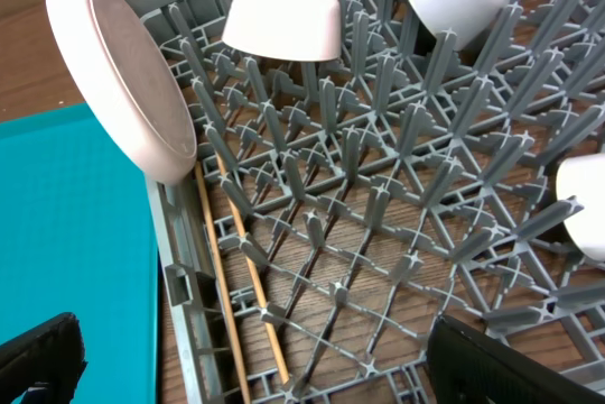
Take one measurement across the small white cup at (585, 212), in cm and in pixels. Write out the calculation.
Real span ≈ 6.8 cm
Edge pixels: (585, 156), (585, 254)
Span in the image = 254 − 156 = 98 px
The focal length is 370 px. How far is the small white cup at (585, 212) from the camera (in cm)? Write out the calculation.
Distance = focal length × real span / span in the image = 370 × 6.8 / 98 = 25.7 cm
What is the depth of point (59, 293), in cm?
38.7
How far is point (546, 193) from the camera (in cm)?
29.0
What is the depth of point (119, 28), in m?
0.277
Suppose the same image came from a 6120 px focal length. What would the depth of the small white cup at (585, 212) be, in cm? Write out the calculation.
Distance = focal length × real span / span in the image = 6120 × 6.8 / 98 = 424.7 cm
